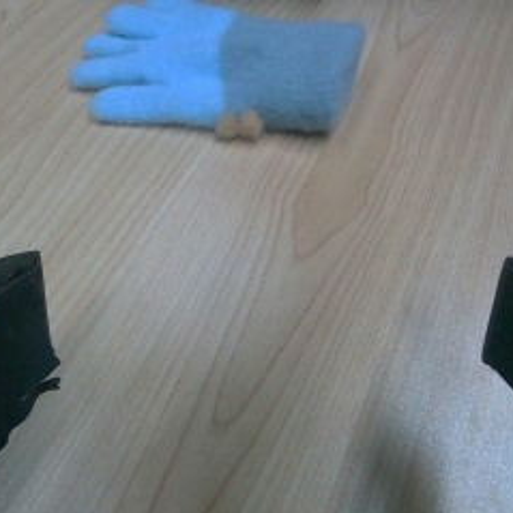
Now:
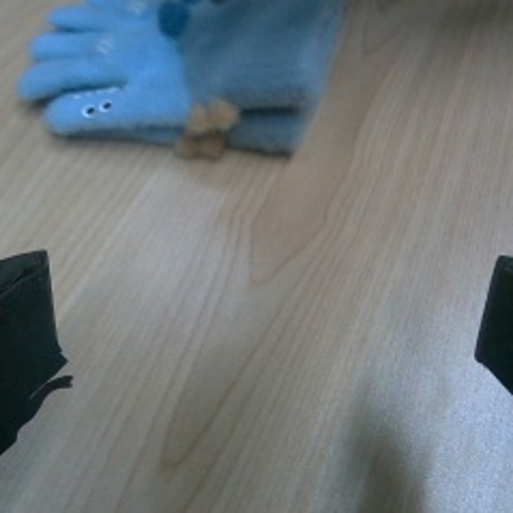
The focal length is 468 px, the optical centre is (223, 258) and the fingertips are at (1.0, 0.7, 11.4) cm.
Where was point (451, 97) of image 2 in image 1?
[486, 87]
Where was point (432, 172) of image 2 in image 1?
[469, 155]
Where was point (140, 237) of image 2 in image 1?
[186, 214]
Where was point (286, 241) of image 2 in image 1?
[328, 217]
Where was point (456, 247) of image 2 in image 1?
[495, 225]
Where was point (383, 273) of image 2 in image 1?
[424, 249]
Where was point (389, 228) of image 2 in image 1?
[429, 207]
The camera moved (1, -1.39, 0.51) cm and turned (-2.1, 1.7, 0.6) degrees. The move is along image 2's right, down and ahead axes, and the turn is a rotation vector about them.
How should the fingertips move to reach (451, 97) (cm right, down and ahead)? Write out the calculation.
Same point in image 1: (486, 87)
Lens distortion: small
Corrected for the turn = (486, 87) rotated by (2.1, -1.7, -0.6) degrees = (470, 68)
Parallax in y = 68 - 97 = -29 px
Pixels from centre = 68 - 258 = -190 px
Depth = (focal length * move down - pixels from centre * move ahead) / parallax = (468 * (-1.39) - (-190) * 0.51) / (-29) = (-650.52 - (-96.9)) / (-29) = -553.62 / (-29) = 19.1 cm
Right of the camera = (x - centre x) * depth / focal length = (451 - 223) * 19.1 / 468 = 9.3 cm
Down from the camera = (y - centre y) * depth / focal length = (97 - 258) * 19.1 / 468 = -6.6 cm
From the fingertips = (right, down, depth) - fingertips = (9.3, -6.6, 19.1) - (1.0, 0.7, 11.4) = (8.3, -7.3, 7.7) cm
Between the fingers? no
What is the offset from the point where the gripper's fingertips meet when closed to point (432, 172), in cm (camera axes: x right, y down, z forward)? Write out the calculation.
Same point in image 1: (469, 155)
Lens distortion: small
Corrected for the turn = (469, 155) rotated by (2.1, -1.7, -0.6) degrees = (452, 136)
Parallax in y = 136 - 172 = -36 px
Pixels from centre = 136 - 258 = -122 px
Depth = (focal length * move down - pixels from centre * move ahead) / parallax = (468 * (-1.39) - (-122) * 0.51) / (-36) = (-650.52 - (-62.22)) / (-36) = -588.3 / (-36) = 16.3 cm
Right of the camera = (x - centre x) * depth / focal length = (432 - 223) * 16.3 / 468 = 7.3 cm
Down from the camera = (y - centre y) * depth / focal length = (172 - 258) * 16.3 / 468 = -3.0 cm
From the fingertips = (right, down, depth) - fingertips = (7.3, -3.0, 16.3) - (1.0, 0.7, 11.4) = (6.3, -3.7, 4.9) cm
Between the fingers? no
